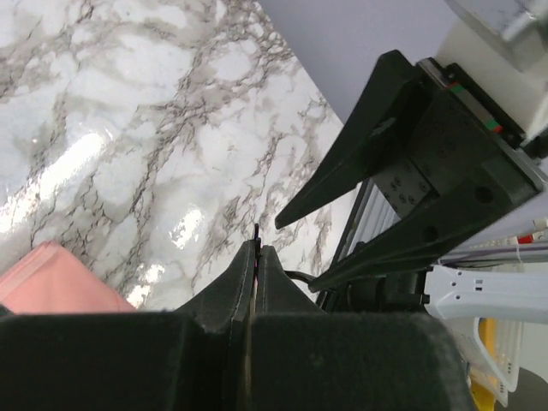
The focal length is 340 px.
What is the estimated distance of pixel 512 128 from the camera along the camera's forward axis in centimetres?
14.3

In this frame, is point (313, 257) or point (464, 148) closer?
point (464, 148)

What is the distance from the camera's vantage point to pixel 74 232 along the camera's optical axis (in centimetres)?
31.4

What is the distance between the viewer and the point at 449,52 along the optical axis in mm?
157

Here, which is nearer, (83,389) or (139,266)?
(83,389)

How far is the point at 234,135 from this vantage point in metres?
0.47

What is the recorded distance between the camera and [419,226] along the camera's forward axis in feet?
0.54

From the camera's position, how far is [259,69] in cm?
52.4

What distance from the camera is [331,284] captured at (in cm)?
19.9

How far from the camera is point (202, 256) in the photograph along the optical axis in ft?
1.32

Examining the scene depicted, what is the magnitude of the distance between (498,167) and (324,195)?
4.02 inches

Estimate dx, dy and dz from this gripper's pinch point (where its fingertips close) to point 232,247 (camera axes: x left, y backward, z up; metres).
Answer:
(0.051, -0.287, -0.031)

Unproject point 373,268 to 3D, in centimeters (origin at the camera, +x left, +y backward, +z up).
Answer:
(-6.0, -20.6, -3.6)

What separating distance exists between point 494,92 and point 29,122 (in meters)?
0.36

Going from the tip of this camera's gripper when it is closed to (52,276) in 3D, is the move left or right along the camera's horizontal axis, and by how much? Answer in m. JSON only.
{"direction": "left", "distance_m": 0.185}

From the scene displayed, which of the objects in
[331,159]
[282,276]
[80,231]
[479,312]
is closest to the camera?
[282,276]

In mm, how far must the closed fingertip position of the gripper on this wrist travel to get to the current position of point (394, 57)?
111

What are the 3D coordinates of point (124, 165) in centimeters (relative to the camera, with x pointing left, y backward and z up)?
(16.2, -35.7, 4.7)

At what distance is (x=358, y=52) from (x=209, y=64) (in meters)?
0.27

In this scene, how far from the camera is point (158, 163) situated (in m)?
0.38

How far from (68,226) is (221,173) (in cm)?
19.0

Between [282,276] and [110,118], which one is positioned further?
[110,118]

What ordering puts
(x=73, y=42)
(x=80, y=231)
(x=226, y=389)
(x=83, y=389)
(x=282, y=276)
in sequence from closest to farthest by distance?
(x=83, y=389)
(x=226, y=389)
(x=282, y=276)
(x=80, y=231)
(x=73, y=42)

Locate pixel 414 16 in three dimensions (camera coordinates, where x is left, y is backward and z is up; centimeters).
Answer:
(-21.0, -50.3, 29.3)

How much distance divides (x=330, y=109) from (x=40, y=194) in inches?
19.50

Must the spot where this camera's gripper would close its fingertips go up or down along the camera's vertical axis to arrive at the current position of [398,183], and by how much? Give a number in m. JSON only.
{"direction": "up", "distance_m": 0.035}

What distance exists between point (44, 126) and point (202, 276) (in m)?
0.22
